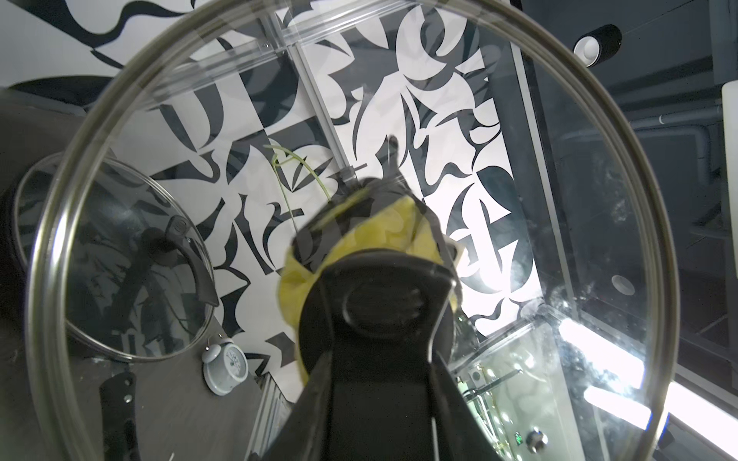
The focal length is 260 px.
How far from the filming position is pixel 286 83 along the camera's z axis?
648mm

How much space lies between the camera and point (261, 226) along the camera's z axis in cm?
68.2

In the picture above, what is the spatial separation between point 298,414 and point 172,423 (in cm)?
54.8

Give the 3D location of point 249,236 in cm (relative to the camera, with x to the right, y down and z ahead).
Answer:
(-33.6, 3.5, 68.0)

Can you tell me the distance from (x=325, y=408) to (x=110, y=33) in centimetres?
63.2

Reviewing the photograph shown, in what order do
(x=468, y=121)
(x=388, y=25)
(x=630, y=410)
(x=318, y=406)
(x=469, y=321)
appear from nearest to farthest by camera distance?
(x=318, y=406), (x=630, y=410), (x=388, y=25), (x=468, y=121), (x=469, y=321)

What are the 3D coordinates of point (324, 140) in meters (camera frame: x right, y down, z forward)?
(-0.137, -0.203, 0.683)

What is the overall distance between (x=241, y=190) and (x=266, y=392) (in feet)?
1.703

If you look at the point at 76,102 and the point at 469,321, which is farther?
the point at 469,321

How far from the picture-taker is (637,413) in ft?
0.434

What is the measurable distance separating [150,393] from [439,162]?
2.564ft

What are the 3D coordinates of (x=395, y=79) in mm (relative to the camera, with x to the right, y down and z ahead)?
(53, -367, 709)

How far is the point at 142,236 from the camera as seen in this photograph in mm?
385

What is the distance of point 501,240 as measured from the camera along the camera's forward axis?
0.853m

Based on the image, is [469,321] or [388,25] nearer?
[388,25]

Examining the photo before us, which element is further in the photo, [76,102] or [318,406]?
[76,102]

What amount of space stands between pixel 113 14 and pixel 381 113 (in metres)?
0.526

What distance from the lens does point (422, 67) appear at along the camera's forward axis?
0.720m

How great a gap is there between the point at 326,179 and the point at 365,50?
337 mm

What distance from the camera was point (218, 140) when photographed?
632mm

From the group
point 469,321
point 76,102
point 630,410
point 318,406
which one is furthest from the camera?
point 469,321

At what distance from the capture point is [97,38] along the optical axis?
0.410 meters

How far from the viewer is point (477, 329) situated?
34.70 inches
